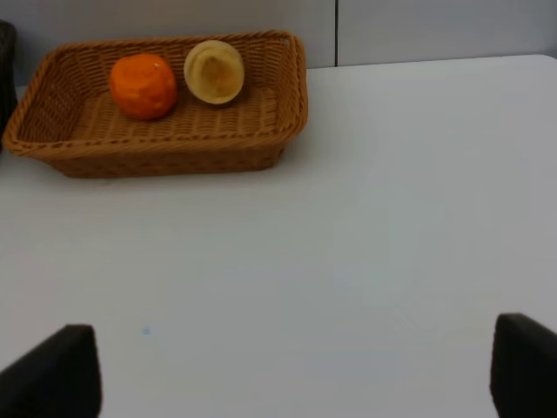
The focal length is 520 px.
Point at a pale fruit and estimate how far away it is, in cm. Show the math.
Location: (215, 71)
Endpoints: (214, 41), (214, 104)
Size in the image = 104 − 41 = 63 px
True size ≈ 6.5 cm
Distance = focal length × true size / size in the image = 520 × 6.5 / 63 = 53.7 cm
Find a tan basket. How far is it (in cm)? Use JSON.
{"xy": [157, 144], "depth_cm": 47.4}
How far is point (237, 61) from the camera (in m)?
0.56
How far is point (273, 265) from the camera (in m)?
0.45
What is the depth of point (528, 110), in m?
0.58
